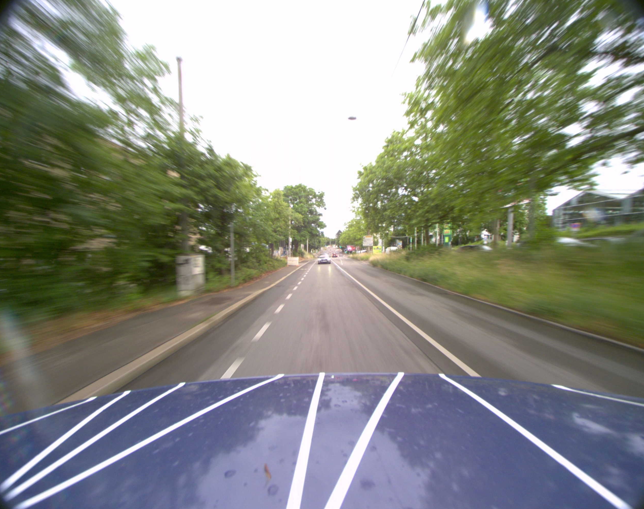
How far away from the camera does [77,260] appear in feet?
21.7

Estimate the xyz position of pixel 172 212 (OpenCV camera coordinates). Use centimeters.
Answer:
(-464, -130, 726)

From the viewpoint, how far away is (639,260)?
20.8 ft

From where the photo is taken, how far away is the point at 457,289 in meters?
9.70

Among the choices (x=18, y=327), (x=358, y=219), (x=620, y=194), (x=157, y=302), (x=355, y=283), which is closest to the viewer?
(x=18, y=327)

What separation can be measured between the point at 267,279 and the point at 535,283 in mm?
13082

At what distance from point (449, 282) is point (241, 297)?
8821 millimetres

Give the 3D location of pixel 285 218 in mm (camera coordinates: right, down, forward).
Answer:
(-4444, -4311, 28158)

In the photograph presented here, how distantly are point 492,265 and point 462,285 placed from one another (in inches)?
112

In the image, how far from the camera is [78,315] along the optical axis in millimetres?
4814

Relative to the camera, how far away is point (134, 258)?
7.00 m

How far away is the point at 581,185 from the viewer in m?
13.3

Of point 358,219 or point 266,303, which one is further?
point 358,219

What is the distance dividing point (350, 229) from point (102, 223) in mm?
55372

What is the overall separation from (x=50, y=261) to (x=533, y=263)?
585 inches

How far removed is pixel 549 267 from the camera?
8417mm

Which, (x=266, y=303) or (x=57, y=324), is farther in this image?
(x=266, y=303)

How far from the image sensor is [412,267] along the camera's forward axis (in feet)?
51.9

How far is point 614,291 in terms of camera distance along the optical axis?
18.8 ft

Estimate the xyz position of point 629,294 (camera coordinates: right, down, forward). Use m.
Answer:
(7.03, 0.92, 5.31)

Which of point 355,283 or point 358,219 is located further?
point 358,219

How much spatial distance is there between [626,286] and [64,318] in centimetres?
1233

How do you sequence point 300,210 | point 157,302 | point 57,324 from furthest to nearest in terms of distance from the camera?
point 300,210 > point 157,302 > point 57,324
